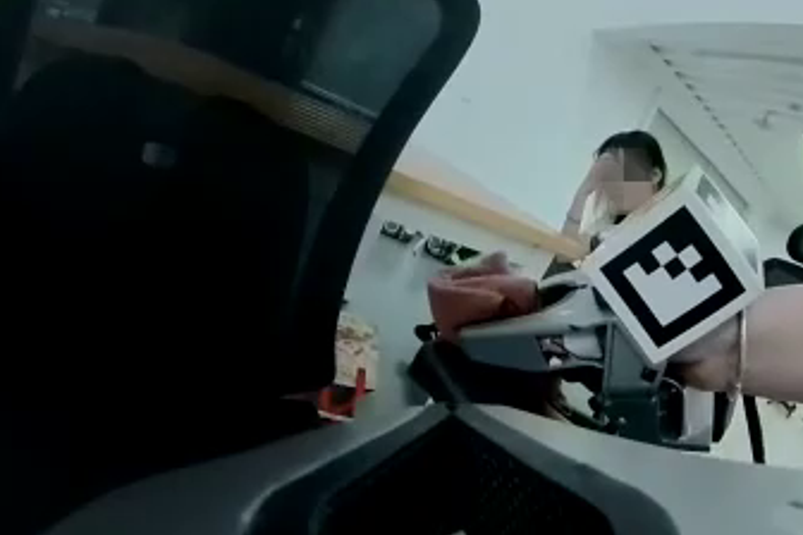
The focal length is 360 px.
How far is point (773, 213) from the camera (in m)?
4.75
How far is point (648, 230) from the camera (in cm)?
16.0
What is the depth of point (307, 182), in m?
0.34
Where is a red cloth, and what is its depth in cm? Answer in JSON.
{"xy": [481, 292], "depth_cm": 24.6}
